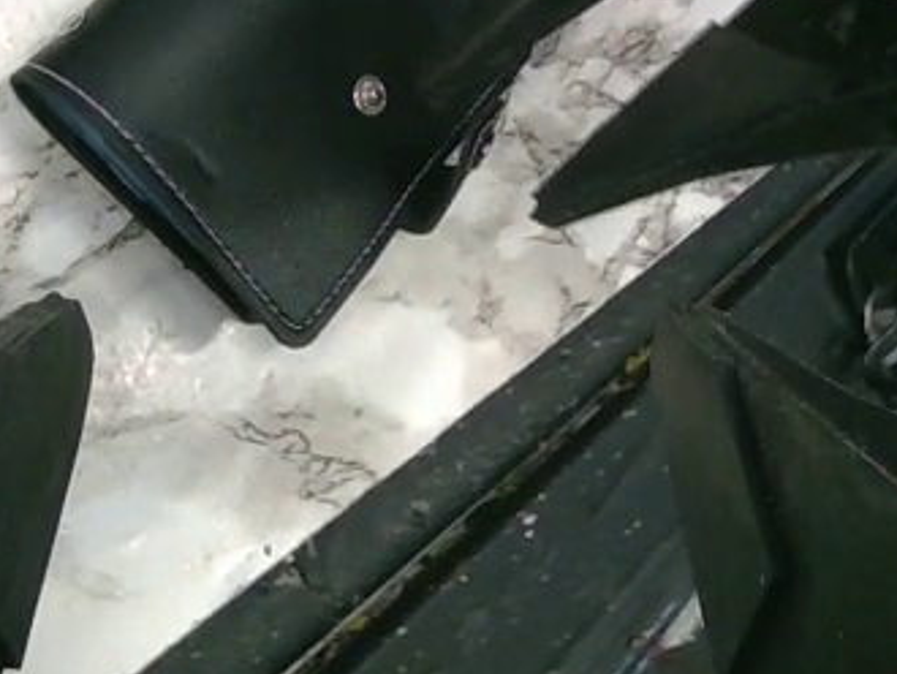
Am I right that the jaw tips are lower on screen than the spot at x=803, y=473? no
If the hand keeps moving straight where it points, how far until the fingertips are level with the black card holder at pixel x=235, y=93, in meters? ~0.071 m
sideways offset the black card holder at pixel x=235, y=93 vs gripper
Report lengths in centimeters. left by 2.9 cm
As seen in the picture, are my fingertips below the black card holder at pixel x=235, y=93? yes
